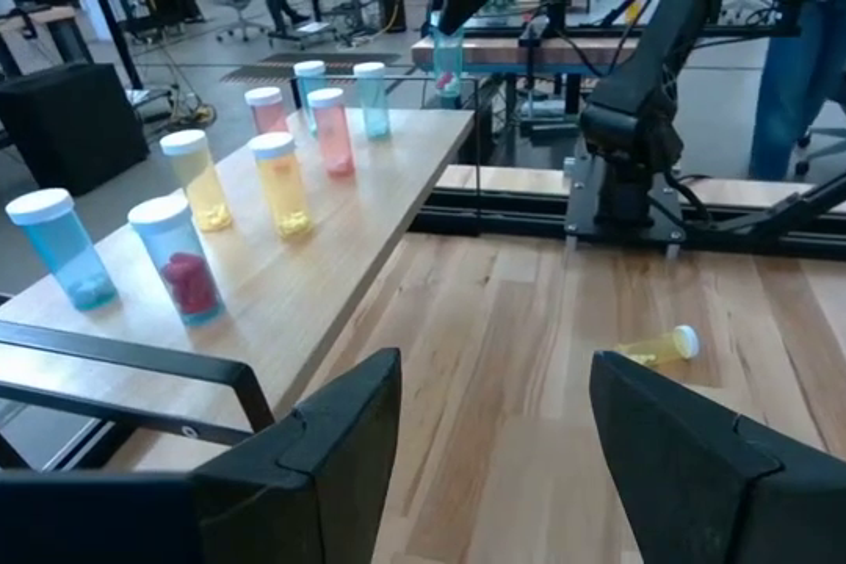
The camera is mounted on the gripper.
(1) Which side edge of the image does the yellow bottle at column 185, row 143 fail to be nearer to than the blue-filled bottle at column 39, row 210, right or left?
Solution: Left.
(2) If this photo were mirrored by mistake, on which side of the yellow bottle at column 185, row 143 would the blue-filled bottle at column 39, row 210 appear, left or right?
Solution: Right.
